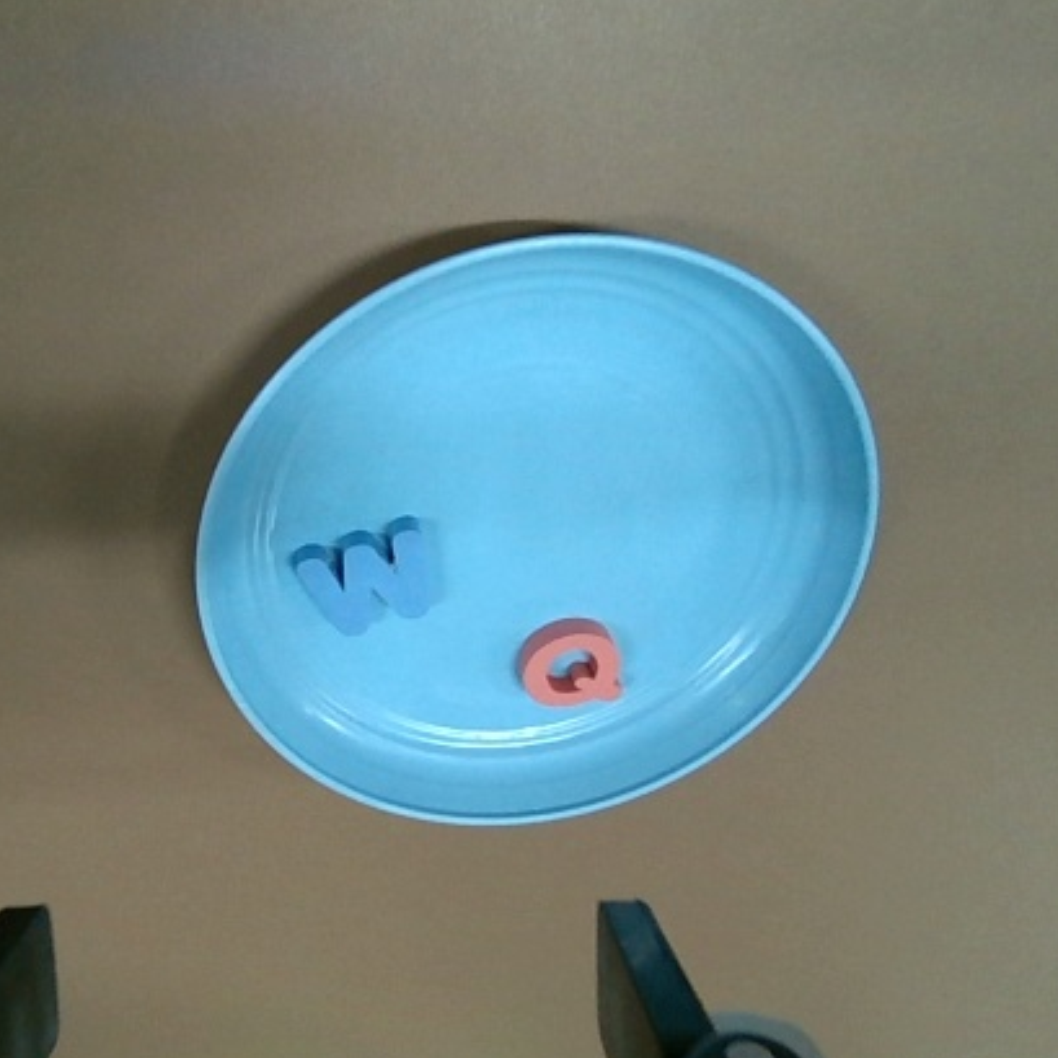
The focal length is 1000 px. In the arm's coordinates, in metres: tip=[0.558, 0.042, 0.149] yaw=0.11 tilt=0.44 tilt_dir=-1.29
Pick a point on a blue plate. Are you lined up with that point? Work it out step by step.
Blue plate: pixel (699, 402)
Where the gripper would land: (308, 500)
Offset right in the image ≈ 0.114 m
Offset up in the image ≈ 0.026 m
Image right, in the arm's axes = (cos(yaw), sin(yaw)) = (cos(0.11), sin(0.11)) = (0.994, 0.110)
Image up, in the arm's axes = (-sin(yaw), cos(yaw)) = (-0.110, 0.994)
Move = offset right * image right + offset up * image up = 0.114 * (0.994, 0.110) + 0.026 * (-0.110, 0.994) = (0.110, 0.038) m
New position = tip + move = (0.558, 0.042) + (0.110, 0.038) = (0.668, 0.080) m
Length of the move = sqrt(0.110^2 + 0.038^2) = 0.116 m
Lined up (within 0.02 m)? 0.116 >= 0.02, so no
